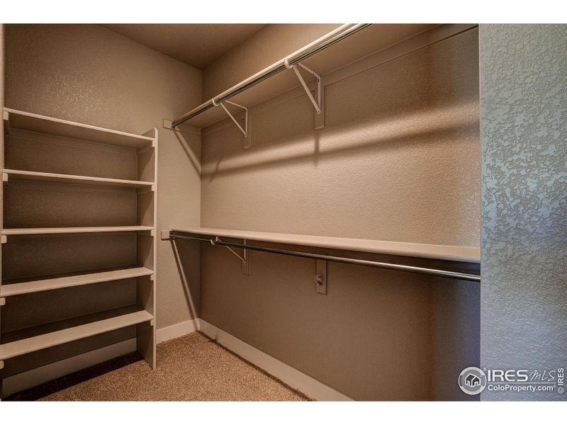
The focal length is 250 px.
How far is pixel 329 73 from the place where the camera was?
1.45m

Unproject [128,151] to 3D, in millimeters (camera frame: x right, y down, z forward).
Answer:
(-1285, -503, 2051)

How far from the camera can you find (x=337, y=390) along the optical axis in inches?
55.8

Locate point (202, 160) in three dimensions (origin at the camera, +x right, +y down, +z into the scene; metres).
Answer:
(-0.82, -0.52, 2.49)

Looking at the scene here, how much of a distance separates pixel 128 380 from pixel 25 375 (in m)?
0.62

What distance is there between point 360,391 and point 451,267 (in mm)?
918

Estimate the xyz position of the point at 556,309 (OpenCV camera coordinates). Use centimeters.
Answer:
(61, 22, 55)

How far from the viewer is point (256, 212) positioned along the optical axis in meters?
1.91

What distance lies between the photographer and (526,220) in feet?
1.91

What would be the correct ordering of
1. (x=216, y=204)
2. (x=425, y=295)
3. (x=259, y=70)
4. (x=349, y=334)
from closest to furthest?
(x=425, y=295) < (x=349, y=334) < (x=259, y=70) < (x=216, y=204)

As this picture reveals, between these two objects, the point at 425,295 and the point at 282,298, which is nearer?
the point at 425,295

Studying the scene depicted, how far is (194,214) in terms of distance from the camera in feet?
8.09

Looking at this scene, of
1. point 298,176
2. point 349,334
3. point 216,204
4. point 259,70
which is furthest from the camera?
point 216,204

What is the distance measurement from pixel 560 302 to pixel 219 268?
6.95 ft

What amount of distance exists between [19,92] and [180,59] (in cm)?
124

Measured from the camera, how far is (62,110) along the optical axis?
1778 mm

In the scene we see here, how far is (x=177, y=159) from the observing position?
7.64ft

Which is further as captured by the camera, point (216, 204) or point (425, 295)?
point (216, 204)

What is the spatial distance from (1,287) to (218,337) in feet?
4.89

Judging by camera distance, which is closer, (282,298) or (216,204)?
(282,298)

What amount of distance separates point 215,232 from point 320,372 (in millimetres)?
1135

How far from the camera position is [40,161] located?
1.67m

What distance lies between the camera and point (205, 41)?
2104mm
